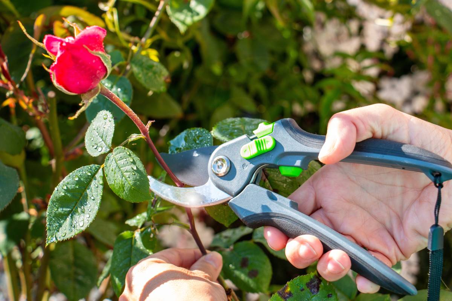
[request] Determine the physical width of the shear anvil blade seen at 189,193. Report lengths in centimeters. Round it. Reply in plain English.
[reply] To fit around the shear anvil blade seen at 189,193, the fingers should spread 1 cm.
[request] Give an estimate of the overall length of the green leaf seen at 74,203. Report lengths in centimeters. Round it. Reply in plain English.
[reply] In real life, the green leaf seen at 74,203 is about 5 cm long.
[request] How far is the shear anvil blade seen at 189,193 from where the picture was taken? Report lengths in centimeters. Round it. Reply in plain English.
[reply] By my estimate, the shear anvil blade seen at 189,193 is 39 cm from the camera.
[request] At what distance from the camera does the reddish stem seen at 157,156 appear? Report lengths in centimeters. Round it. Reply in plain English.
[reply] Seen from the camera, the reddish stem seen at 157,156 lies at a depth of 38 cm.
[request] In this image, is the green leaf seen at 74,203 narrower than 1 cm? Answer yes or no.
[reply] No
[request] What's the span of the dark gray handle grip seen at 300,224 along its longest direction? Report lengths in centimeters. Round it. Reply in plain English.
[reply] The span of the dark gray handle grip seen at 300,224 along its longest direction is 12 cm.
